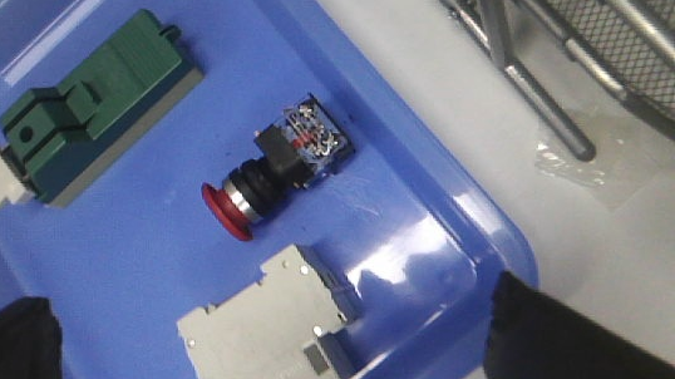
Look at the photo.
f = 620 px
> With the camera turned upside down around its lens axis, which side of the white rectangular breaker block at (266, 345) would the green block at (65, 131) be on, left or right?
right
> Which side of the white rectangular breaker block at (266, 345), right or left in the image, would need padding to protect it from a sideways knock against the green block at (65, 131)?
left
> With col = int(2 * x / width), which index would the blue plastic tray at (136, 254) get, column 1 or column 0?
column 0
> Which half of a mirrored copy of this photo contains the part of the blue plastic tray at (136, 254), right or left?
right
